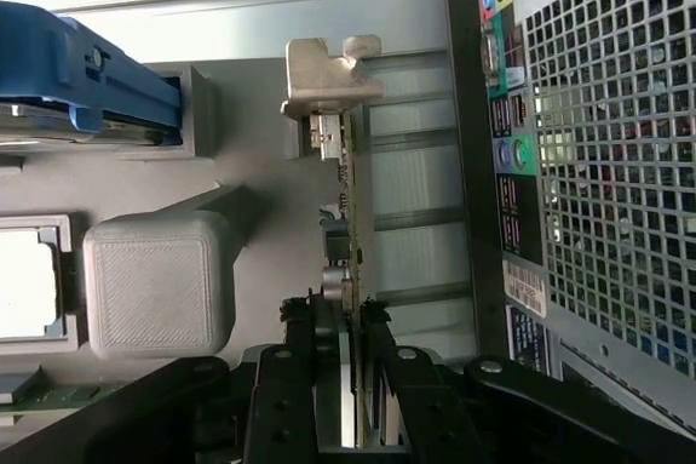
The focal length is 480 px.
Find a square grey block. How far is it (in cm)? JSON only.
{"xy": [157, 284], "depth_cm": 9.5}
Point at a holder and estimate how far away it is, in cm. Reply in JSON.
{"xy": [249, 125], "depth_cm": 23.3}
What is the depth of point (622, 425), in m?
0.080
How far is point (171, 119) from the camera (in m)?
0.183
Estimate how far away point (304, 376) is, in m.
0.097
